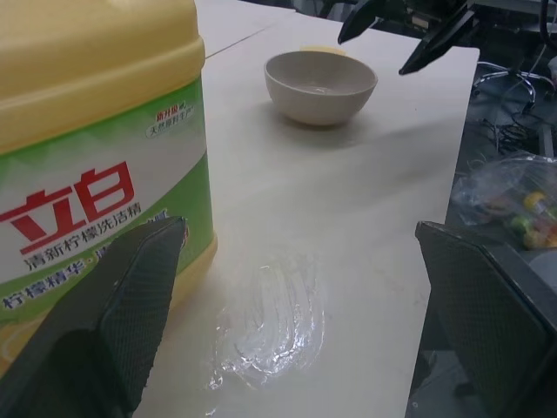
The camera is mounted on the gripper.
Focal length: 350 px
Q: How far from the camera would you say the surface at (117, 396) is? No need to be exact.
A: about 6 centimetres
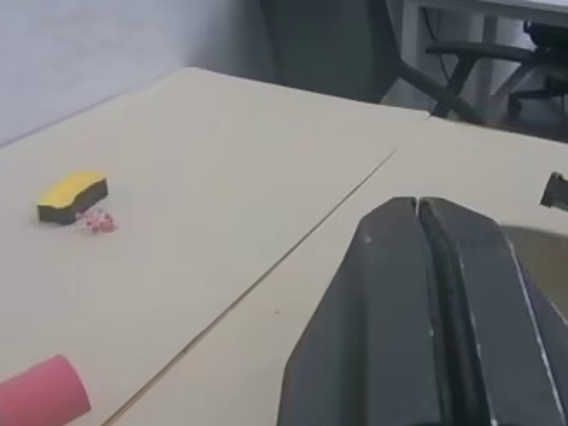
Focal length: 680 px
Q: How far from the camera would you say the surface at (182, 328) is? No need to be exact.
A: about 51 centimetres
